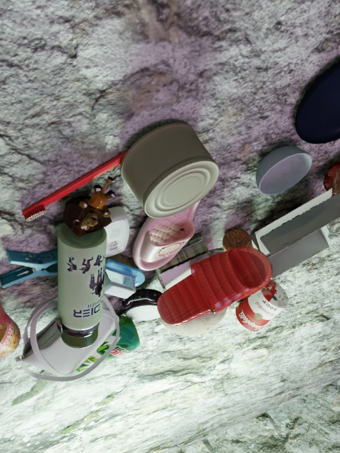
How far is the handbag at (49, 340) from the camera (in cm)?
107.5
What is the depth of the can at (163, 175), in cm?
84.1
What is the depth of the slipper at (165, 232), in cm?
101.0
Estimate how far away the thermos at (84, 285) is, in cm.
94.8
